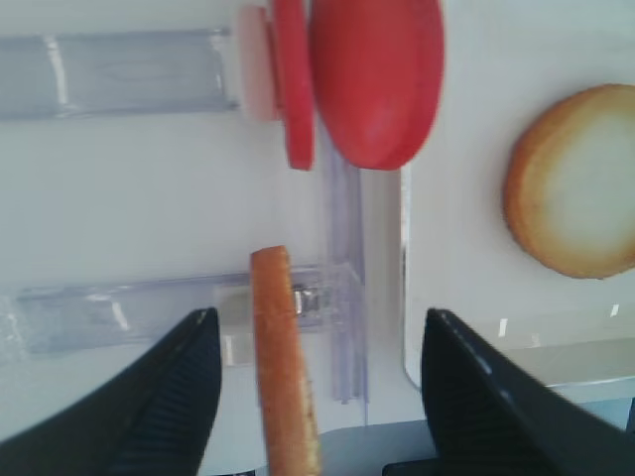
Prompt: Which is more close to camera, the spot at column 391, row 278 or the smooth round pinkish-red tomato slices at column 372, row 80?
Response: The smooth round pinkish-red tomato slices at column 372, row 80.

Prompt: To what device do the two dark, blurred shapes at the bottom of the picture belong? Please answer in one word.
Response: Gripper

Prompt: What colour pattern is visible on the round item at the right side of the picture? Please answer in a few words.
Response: Pale centre with a browned edge

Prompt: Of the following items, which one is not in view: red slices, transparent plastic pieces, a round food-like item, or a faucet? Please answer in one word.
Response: Faucet

